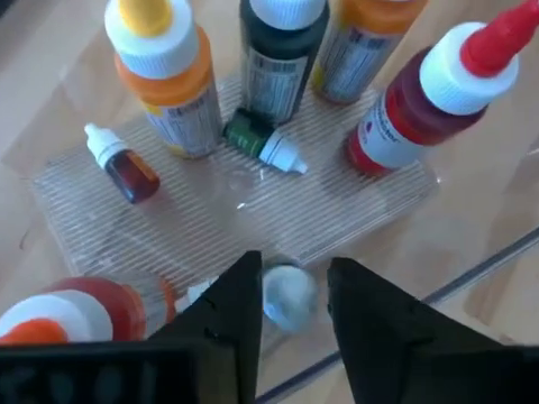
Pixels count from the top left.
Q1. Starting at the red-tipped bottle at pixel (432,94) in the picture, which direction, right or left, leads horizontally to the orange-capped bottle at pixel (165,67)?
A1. left

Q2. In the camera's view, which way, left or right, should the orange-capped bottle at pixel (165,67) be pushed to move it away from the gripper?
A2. left

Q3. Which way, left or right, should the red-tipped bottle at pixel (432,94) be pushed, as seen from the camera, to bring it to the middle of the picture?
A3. left

